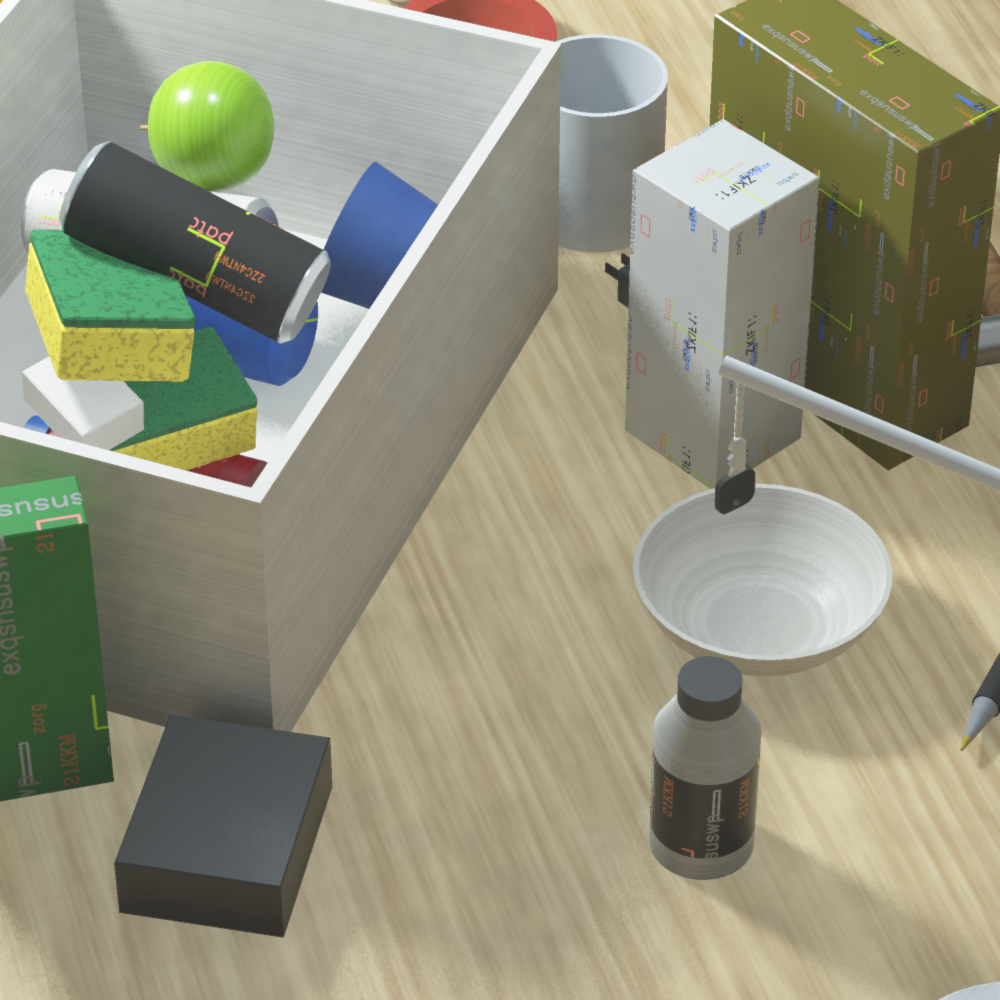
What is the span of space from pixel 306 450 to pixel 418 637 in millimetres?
171

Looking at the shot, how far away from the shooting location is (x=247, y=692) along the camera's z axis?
5.858 ft

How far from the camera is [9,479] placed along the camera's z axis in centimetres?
175.1

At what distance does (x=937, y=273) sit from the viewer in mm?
1898

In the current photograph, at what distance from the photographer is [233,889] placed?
1705 millimetres

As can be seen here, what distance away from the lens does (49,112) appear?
2079 millimetres

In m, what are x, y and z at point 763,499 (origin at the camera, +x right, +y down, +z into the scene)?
(0.137, 0.000, 1.901)

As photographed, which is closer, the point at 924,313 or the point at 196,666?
the point at 196,666

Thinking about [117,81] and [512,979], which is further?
[117,81]

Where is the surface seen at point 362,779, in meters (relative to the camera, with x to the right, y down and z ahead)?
(-0.068, 0.138, 1.799)

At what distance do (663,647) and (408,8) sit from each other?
1.843ft

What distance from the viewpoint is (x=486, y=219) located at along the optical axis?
1.924 m

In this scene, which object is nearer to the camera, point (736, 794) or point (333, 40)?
point (736, 794)

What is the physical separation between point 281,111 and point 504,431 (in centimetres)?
23.4

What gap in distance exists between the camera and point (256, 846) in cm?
171.6

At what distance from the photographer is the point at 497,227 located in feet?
6.386

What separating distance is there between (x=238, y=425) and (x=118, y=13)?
30.4cm
